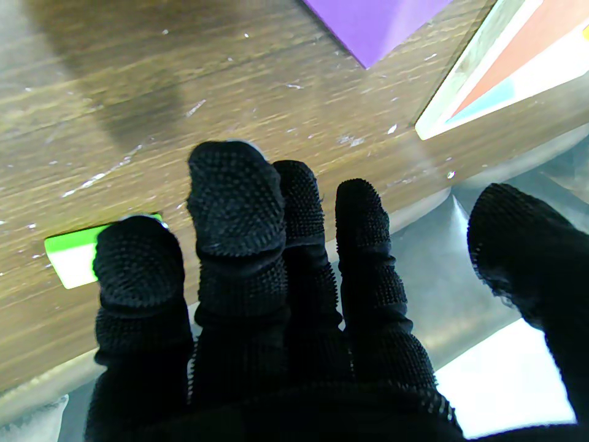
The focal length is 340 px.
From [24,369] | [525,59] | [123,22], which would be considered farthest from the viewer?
[24,369]

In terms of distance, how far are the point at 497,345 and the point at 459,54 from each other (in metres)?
0.439

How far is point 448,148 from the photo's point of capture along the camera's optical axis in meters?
0.323

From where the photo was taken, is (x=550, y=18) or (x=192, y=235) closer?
(x=550, y=18)

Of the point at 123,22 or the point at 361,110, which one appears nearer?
the point at 123,22

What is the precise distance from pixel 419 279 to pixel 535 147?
324 mm

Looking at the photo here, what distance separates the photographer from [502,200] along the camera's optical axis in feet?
0.255

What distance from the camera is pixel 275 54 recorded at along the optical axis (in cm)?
11.4

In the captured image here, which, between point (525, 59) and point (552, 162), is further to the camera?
point (552, 162)

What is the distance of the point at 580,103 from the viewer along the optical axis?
41.9cm

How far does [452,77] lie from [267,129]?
0.104 metres

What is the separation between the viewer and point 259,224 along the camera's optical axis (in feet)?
0.215

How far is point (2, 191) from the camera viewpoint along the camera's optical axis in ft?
0.364

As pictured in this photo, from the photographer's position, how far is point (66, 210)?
137 millimetres

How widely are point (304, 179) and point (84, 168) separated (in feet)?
0.267

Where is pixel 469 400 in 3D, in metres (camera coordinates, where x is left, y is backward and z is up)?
(-0.231, -0.447, -0.237)

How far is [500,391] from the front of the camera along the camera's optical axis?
0.455 meters

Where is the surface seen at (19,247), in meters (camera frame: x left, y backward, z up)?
(0.122, -0.145, -0.012)

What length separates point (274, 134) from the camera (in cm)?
15.9

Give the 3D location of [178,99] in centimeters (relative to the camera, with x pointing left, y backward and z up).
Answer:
(3.9, -11.2, 4.1)

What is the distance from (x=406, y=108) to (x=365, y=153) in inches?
1.69

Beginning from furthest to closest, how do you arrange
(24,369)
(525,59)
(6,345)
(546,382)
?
1. (546,382)
2. (24,369)
3. (6,345)
4. (525,59)

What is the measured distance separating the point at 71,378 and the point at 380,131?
18.04 inches
